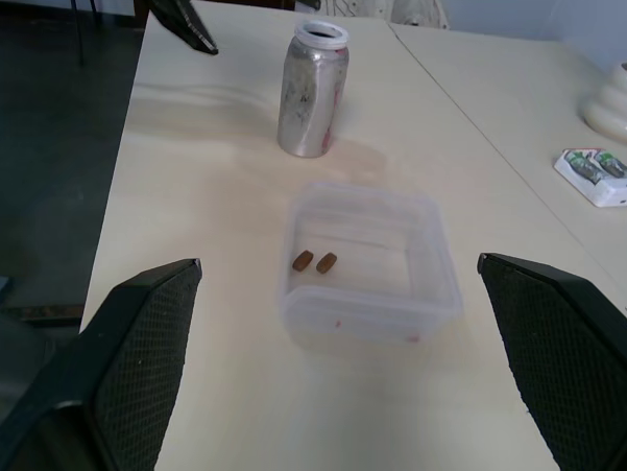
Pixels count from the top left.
depth reading for the spot at pixel column 341, row 236: 13.2 inches
nearer the camera, the jar at pixel column 312, row 91 or the spot at pixel column 508, row 298: the spot at pixel column 508, row 298
Distance (the jar at pixel column 312, row 91, the spot at pixel column 341, row 236): 5.5 inches
camera-nearest of the spot at pixel column 146, row 78 and the spot at pixel column 165, row 309: the spot at pixel column 165, row 309
